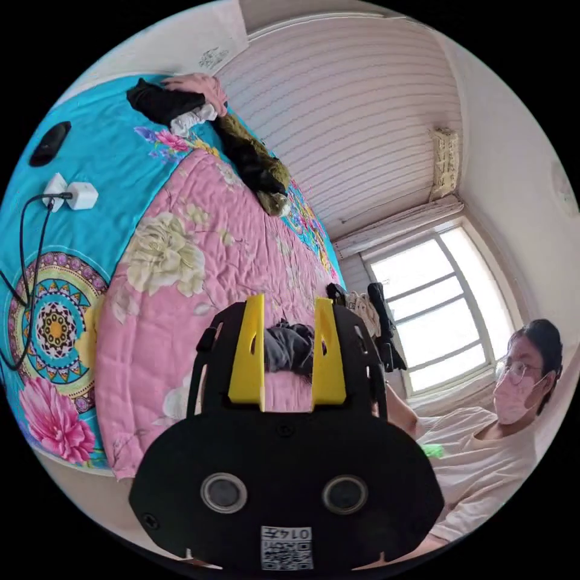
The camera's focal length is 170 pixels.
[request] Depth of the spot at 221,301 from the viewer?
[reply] Depth: 11.5 in.
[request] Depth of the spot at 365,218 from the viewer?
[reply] Depth: 82.0 in.
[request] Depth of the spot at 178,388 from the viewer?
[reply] Depth: 6.5 in.
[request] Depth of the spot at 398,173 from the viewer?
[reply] Depth: 56.7 in.
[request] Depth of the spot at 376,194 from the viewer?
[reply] Depth: 68.8 in.
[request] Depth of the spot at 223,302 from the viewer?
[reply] Depth: 11.7 in.
